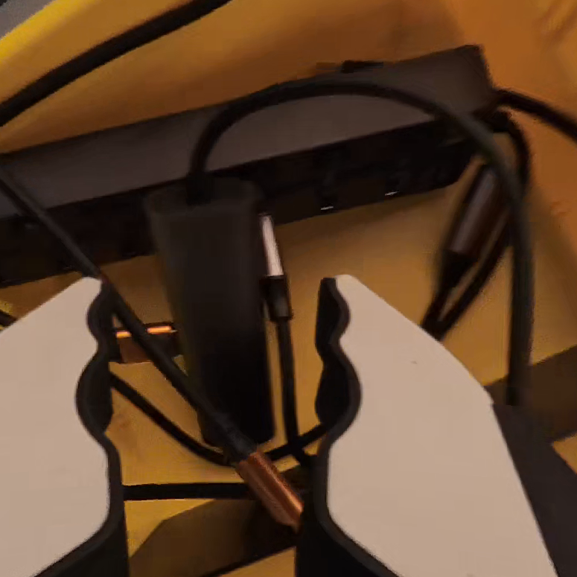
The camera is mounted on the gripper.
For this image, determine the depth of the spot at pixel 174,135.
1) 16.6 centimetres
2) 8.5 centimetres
1

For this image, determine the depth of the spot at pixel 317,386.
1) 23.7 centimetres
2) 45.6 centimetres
1

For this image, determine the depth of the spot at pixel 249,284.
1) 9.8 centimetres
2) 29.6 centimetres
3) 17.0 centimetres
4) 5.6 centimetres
3

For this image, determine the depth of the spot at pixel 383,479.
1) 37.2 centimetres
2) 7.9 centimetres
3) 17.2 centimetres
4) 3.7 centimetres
2

